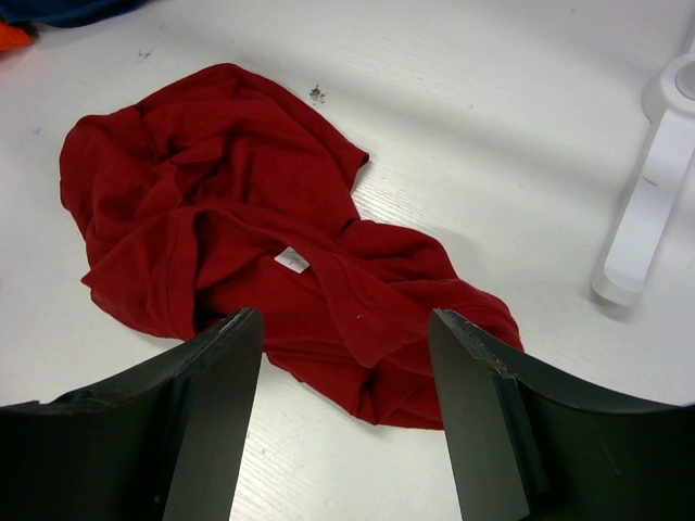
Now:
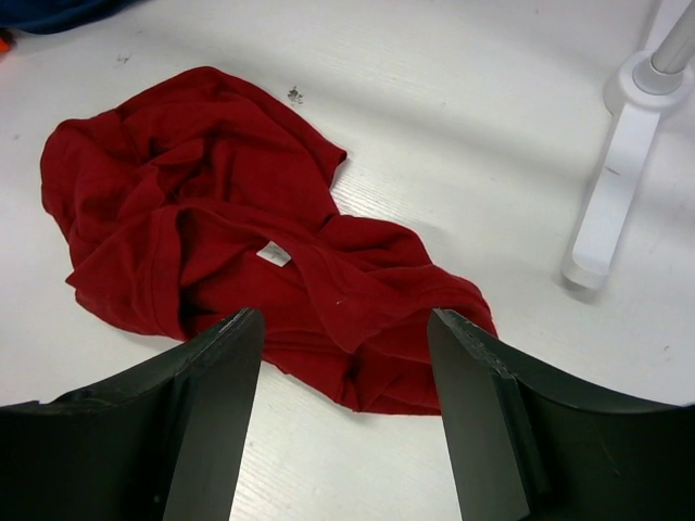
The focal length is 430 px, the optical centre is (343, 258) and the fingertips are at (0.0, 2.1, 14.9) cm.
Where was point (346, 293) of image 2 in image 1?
[367, 306]
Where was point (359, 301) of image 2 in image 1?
[381, 314]
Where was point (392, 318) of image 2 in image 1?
[415, 335]
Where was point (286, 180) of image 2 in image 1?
[306, 182]
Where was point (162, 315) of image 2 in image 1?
[176, 318]
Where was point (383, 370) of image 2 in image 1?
[401, 383]
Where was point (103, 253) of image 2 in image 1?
[119, 253]
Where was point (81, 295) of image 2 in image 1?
[97, 295]
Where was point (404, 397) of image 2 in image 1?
[422, 411]
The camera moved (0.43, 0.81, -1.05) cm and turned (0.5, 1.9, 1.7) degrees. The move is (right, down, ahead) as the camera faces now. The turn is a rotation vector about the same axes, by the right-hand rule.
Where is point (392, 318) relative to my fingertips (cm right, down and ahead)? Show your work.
Match in image 1: (415, 335)
Lens distortion: small
Without the rotation = (415, 335) rotated by (-0.5, -1.9, -1.7) degrees = (403, 337)
Parallax in y = 337 - 318 = 19 px
Pixels from centre = 337 - 258 = 79 px
Depth = (focal length * move down - pixels from centre * move ahead) / parallax = (430 * 0.81 - 79 * (-1.05)) / 19 = (348.3 - (-82.95)) / 19 = 431.25 / 19 = 22.7 cm
Right of the camera = (x - centre x) * depth / focal length = (392 - 343) * 22.7 / 430 = 2.6 cm
Down from the camera = (y - centre y) * depth / focal length = (318 - 258) * 22.7 / 430 = 3.2 cm
From the fingertips = (right, down, depth) - fingertips = (2.6, 3.2, 22.7) - (0.0, 2.1, 14.9) = (2.6, 1.1, 7.8) cm
Is that point where the fingertips would close? no
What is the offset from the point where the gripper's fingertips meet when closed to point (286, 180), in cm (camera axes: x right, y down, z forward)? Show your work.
Match in image 1: (306, 182)
Lens distortion: small
Without the rotation = (306, 182) rotated by (-0.5, -1.9, -1.7) degrees = (289, 187)
Parallax in y = 187 - 180 = 7 px, too small to triangulate
Depth ~ 37.5 cm
Right of the camera = (x - centre x) * depth / focal length = (286 - 343) * 37.5 / 430 = -5.0 cm
Down from the camera = (y - centre y) * depth / focal length = (180 - 258) * 37.5 / 430 = -6.8 cm
From the fingertips = (right, down, depth) - fingertips = (-5.0, -6.8, 37.5) - (0.0, 2.1, 14.9) = (-5.0, -8.9, 22.6) cm
Is that point where the fingertips would close? no
